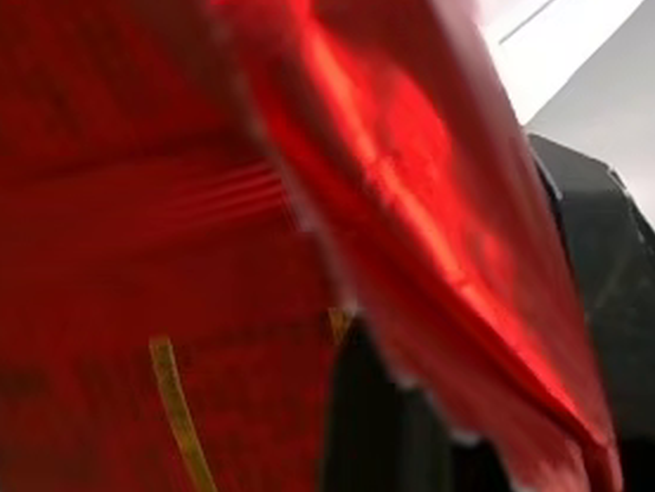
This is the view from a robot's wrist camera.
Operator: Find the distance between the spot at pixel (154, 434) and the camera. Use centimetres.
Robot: 11.5
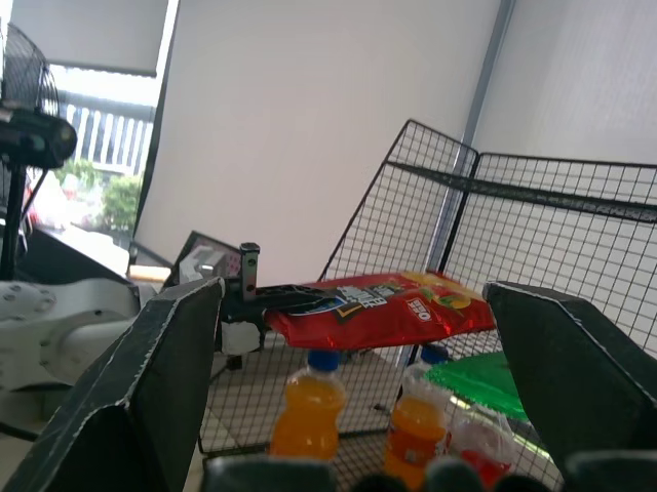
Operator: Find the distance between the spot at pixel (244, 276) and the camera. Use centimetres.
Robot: 27.4
